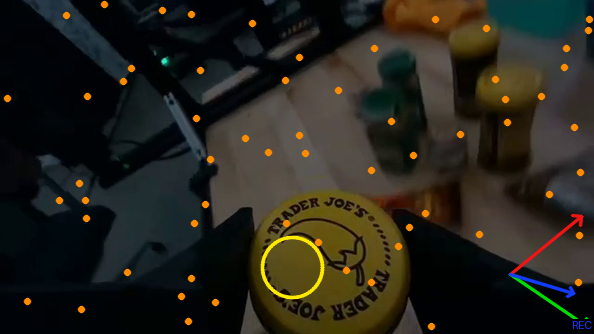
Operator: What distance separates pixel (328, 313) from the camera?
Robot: Around 7.6 cm.
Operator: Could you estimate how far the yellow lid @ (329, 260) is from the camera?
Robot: 8.4 cm from the camera.
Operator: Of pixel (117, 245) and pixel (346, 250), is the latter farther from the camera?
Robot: no
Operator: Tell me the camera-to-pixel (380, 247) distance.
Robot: Looks like 8.6 cm.
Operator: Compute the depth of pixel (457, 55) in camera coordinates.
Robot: Roughly 32.6 cm.
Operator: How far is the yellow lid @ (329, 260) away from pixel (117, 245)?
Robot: Looks like 228.3 cm.
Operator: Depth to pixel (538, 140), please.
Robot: The depth is 32.5 cm.
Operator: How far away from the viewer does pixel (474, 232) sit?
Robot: Looks like 29.4 cm.
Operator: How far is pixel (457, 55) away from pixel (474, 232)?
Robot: Straight line: 18.8 cm.
